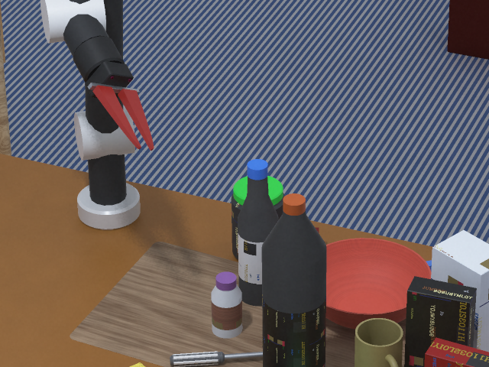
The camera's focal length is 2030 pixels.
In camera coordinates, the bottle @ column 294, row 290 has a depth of 2.7m.
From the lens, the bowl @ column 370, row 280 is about 3.1m away.
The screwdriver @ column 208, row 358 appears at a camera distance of 2.9m.
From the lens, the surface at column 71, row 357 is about 2.9m away.
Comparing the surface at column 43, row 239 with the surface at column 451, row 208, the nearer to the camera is the surface at column 43, row 239.
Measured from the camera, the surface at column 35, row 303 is 3.0m away.
